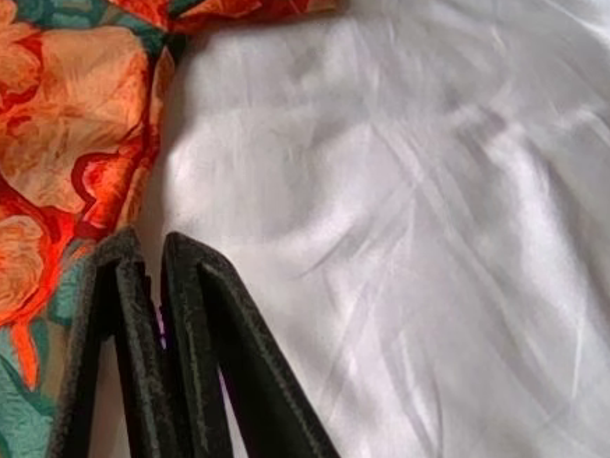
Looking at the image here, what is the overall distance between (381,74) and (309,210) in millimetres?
78

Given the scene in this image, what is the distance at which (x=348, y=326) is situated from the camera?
0.327 meters

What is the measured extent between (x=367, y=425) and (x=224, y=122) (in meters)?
0.142

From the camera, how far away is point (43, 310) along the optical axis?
1.012 ft

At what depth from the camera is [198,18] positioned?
1.286 ft

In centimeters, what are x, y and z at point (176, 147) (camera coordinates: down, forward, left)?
(-3.3, 37.0, 5.3)

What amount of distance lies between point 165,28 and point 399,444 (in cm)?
19.7

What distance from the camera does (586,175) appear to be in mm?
382

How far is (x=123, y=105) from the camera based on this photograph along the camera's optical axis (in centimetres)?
36.7

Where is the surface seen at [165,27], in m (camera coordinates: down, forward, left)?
(-0.085, 0.385, 0.060)

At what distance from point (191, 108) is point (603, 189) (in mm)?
161

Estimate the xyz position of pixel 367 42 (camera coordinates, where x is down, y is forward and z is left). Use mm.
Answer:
(-80, 413, -24)

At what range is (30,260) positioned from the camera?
0.325 metres

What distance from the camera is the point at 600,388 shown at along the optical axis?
0.324 m

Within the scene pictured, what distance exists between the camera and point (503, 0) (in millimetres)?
438

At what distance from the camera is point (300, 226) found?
353 millimetres

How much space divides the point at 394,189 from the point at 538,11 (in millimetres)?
124

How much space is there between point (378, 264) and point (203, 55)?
4.83 inches
